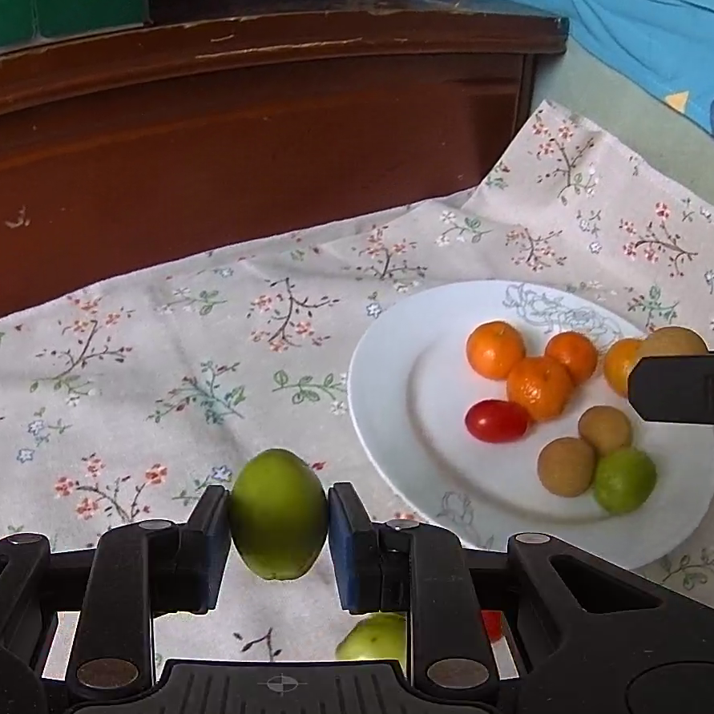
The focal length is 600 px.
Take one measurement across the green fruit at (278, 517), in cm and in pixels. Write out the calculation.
Physical size ~ 3.4 cm
Opposite edges: (278, 448), (278, 580)
Apparent size = 580 - 448 = 132 px
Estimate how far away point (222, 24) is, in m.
0.282
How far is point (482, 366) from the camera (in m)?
0.304
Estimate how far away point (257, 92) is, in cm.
33.1
